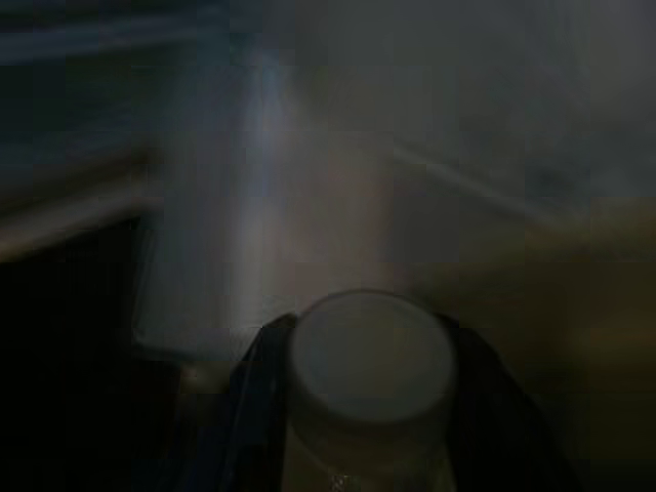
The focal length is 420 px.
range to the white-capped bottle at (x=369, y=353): 8.3 cm
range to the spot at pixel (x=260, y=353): 8.4 cm
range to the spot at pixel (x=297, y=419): 8.0 cm
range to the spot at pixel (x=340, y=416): 7.3 cm
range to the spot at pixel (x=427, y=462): 8.1 cm
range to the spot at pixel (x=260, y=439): 6.5 cm
